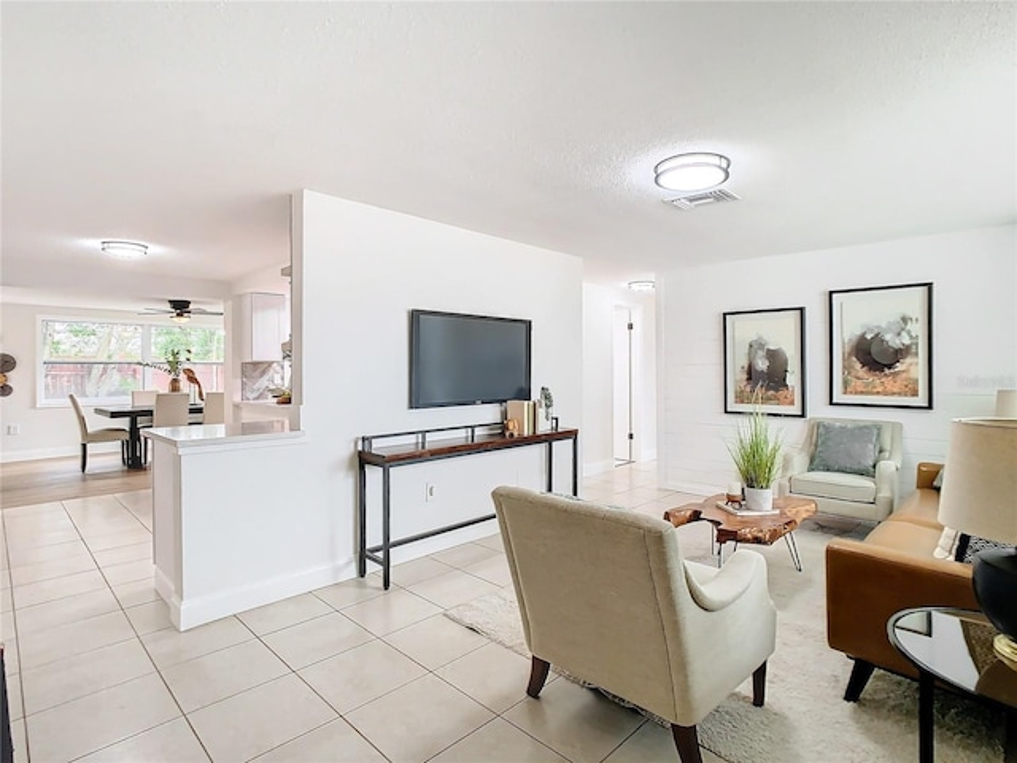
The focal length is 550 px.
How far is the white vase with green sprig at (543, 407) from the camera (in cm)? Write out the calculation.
Opposite edges: (543, 385), (544, 432)
Real size ~ 38.8 cm
Size in the image = sqrt((544 - 543)**2 + (432 - 385)**2) = 47 px
Depth = focal length * real size / size in the image = 550 * 38.8 / 47 = 454.0 cm
